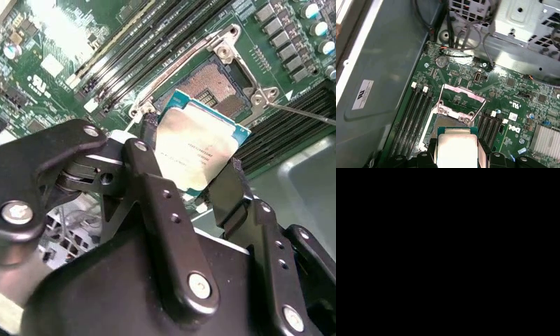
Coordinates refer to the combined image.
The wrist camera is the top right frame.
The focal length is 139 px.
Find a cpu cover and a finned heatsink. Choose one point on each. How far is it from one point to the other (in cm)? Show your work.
Cpu cover: at (460, 94), depth ≈ 23.7 cm
Finned heatsink: at (546, 140), depth ≈ 21.6 cm
Gap in the image plane ≈ 15.1 cm
Depth gap = 23.7 - 21.6 = 2.1 cm
Total distance = sqrt(gap in the image plane^2 + depth gap^2) = sqrt(15.1^2 + 2.1^2) = 15.2 cm
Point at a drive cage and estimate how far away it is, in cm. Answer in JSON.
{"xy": [518, 21], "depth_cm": 16.1}
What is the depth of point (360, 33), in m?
0.093
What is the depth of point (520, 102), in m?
0.233
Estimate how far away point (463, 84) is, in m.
0.239
